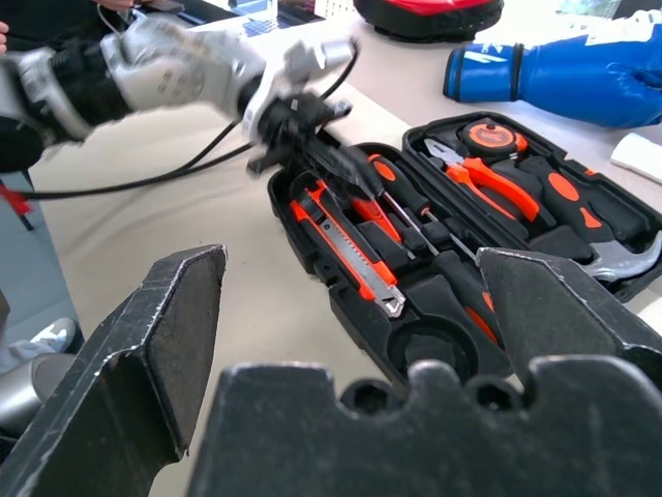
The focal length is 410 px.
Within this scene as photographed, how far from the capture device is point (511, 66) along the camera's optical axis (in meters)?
0.441

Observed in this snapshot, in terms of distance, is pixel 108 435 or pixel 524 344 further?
pixel 524 344

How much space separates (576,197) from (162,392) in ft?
1.232

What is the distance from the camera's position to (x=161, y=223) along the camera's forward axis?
358 mm

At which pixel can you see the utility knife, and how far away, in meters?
(353,255), 0.307 meters

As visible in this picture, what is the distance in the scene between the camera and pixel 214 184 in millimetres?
395

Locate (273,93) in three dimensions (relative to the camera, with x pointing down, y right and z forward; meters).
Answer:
(-0.116, -0.040, 0.305)

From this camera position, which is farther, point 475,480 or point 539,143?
point 539,143

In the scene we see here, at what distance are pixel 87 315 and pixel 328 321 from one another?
0.176 meters

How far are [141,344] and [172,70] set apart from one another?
0.953 ft

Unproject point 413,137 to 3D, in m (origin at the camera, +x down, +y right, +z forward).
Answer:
(-0.111, 0.087, 0.407)

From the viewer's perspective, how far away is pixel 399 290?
28.7 centimetres

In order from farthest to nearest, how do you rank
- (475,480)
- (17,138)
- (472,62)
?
1. (472,62)
2. (17,138)
3. (475,480)

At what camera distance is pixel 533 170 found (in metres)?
0.367

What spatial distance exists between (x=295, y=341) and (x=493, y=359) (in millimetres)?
128

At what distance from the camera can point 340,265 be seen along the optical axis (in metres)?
0.303

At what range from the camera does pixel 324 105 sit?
0.316m

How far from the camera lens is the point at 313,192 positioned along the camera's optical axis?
348 millimetres
